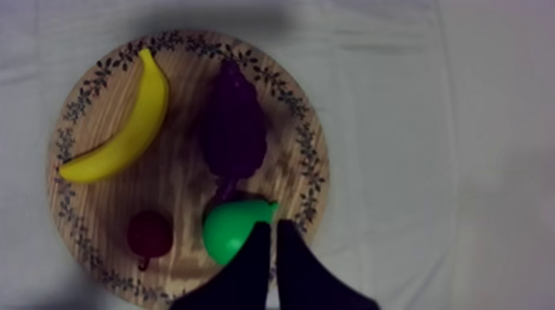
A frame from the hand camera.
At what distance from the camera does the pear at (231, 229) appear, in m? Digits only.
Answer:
0.283
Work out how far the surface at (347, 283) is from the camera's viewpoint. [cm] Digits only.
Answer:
39.5
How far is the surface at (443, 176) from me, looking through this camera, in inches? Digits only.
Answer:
17.0
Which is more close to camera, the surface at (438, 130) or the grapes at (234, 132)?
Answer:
grapes at (234, 132)
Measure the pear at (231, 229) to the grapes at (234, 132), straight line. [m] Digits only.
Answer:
0.088
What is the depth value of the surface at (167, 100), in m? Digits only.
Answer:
0.290
